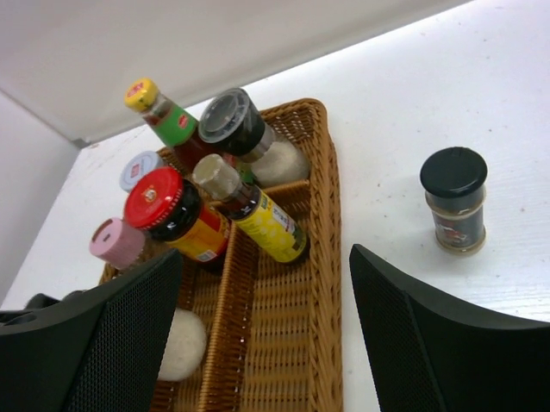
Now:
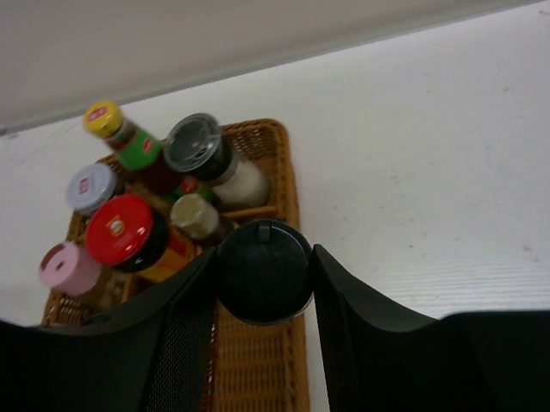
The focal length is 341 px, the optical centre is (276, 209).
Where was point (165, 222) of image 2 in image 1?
[198, 195]
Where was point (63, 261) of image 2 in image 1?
[109, 233]
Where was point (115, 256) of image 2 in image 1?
[146, 220]
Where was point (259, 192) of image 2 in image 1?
[295, 170]
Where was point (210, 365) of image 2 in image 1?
[241, 343]
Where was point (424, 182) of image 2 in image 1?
[481, 152]
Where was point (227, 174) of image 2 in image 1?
[260, 148]
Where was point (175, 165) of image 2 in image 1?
[206, 137]
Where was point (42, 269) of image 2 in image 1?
[93, 241]
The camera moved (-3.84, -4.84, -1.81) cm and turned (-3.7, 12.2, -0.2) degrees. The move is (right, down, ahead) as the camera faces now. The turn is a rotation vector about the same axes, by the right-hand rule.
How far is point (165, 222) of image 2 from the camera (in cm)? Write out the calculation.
Same point in image 1: (198, 195)
Lens distortion: small
With the camera's turn undone = (198, 195) rotated by (3.7, -12.2, 0.2) degrees = (116, 170)
Parallax in y = 170 - 222 = -52 px
Pixels from centre = 170 - 209 = -39 px
Depth = (focal length * move down - pixels from centre * move ahead) / parallax = (341 * (-4.84) - (-39) * (-1.81)) / (-52) = (-1650.44 - 70.59) / (-52) = -1721.03 / (-52) = 33.1 cm
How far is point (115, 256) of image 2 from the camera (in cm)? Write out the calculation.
Same point in image 1: (146, 220)
Lens distortion: small
With the camera's turn undone = (146, 220) rotated by (3.7, -12.2, 0.2) degrees = (54, 197)
Parallax in x = 54 - 115 = -61 px
Pixels from centre = 54 - 276 = -222 px
Depth = (focal length * move right - pixels from centre * move ahead) / parallax = (341 * (-3.84) - (-222) * (-1.81)) / (-61) = (-1309.44 - 401.82) / (-61) = -1711.26 / (-61) = 28.1 cm
